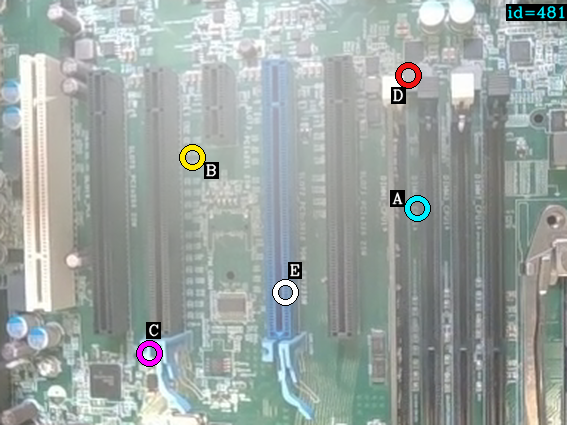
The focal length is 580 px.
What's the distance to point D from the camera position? 18.6 cm.
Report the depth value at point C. Approximately 19.1 cm.
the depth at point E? The depth is 19.0 cm.
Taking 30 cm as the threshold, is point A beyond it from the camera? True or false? False.
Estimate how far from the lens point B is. I'd estimate 20.8 cm.
